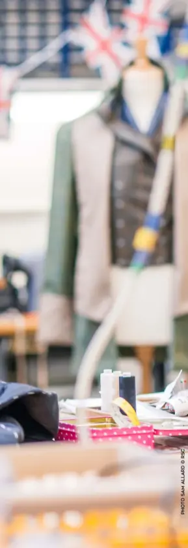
The camera sees the spool of thread @ (x=109, y=388) at a depth of 2.3 metres.
The Euclidean distance from the surface at (x=62, y=139) to the grey thread spool @ (x=128, y=389) measures 1.1 metres.
Looking at the grey thread spool @ (x=128, y=389) and the dress form @ (x=156, y=276), the one further back is the dress form.
Measured from the camera, the surface at (x=87, y=330) is 3.1 metres away.
Relative to the camera, the surface at (x=98, y=129) sits at a depth of 3.2 metres.
The camera is separated from the surface at (x=119, y=159) by 3.1 metres.
